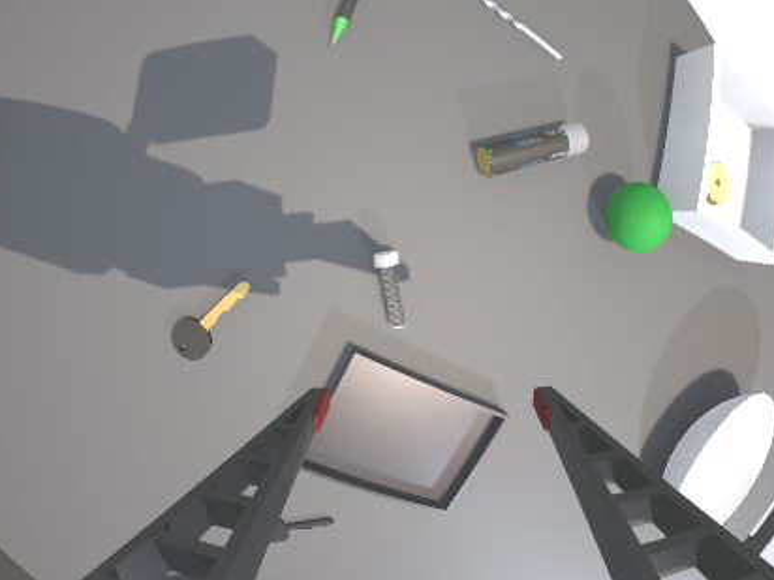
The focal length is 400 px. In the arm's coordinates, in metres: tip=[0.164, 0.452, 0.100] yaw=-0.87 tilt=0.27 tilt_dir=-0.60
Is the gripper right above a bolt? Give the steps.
Bolt: pixel (391, 286)
Where the gripper would land: (385, 323)
Error right in the picture ≈ 0.003 m
Error up in the picture ≈ 0.022 m
Picture right, in the arm's axes = (cos(yaw), sin(yaw)) = (cos(-0.87), sin(-0.87)) = (0.645, -0.764)
Picture up, in the arm's axes = (-sin(yaw), cos(yaw)) = (0.764, 0.645)
Move = error right × picture right + error up × picture up = 0.003 × (0.645, -0.764) + 0.022 × (0.764, 0.645) = (0.019, 0.012) m
Target = tip + move = (0.164, 0.452) + (0.019, 0.012) = (0.183, 0.464) m
Distance to move = √(0.019² + 0.012²) = 0.022 m
Lined up (within 0.02 m)? 0.022 ≥ 0.02, so no
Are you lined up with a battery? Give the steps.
Battery: pixel (530, 149)
Where the gripper would land: (385, 323)
Error right in the picture ≈ 0.076 m
Error up in the picture ≈ 0.092 m
Picture right, in the arm's axes = (cos(yaw), sin(yaw)) = (cos(-0.87), sin(-0.87)) = (0.645, -0.764)
Picture up, in the arm's axes = (-sin(yaw), cos(yaw)) = (0.764, 0.645)
Move = error right × picture right + error up × picture up = 0.076 × (0.645, -0.764) + 0.092 × (0.764, 0.645) = (0.119, 0.001) m
Target = tip + move = (0.164, 0.452) + (0.119, 0.001) = (0.283, 0.453) m
Distance to move = √(0.119² + 0.001²) = 0.119 m
Lined up (within 0.02 m)? 0.119 ≥ 0.02, so no
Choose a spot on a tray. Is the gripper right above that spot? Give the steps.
Tray: pixel (401, 434)
Where the gripper would land: (385, 323)
Error right in the picture ≈ 0.006 m
Error up in the picture ≈ -0.067 m
Picture right, in the arm's axes = (cos(yaw), sin(yaw)) = (cos(-0.87), sin(-0.87)) = (0.645, -0.764)
Picture up, in the arm's axes = (-sin(yaw), cos(yaw)) = (0.764, 0.645)
Move = error right × picture right + error up × picture up = 0.006 × (0.645, -0.764) + (-0.067) × (0.764, 0.645) = (-0.047, -0.048) m
Target = tip + move = (0.164, 0.452) + (-0.047, -0.048) = (0.117, 0.404) m
Distance to move = √((-0.047)² + (-0.048)²) = 0.067 m
Lined up (within 0.02 m)? 0.067 ≥ 0.02, so no
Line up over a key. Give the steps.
Key: pixel (200, 329)
Where the gripper would land: (385, 323)
Error right in the picture ≈ -0.098 m
Error up in the picture ≈ 0.002 m
Picture right, in the arm's axes = (cos(yaw), sin(yaw)) = (cos(-0.87), sin(-0.87)) = (0.645, -0.764)
Picture up, in the arm's axes = (-sin(yaw), cos(yaw)) = (0.764, 0.645)
Move = error right × picture right + error up × picture up = -0.098 × (0.645, -0.764) + 0.002 × (0.764, 0.645) = (-0.062, 0.076) m
Target = tip + move = (0.164, 0.452) + (-0.062, 0.076) = (0.102, 0.528) m
Distance to move = √((-0.062)² + 0.076²) = 0.098 m
Lined up before moving (within 0.02 m)? 0.098 ≥ 0.02, so no
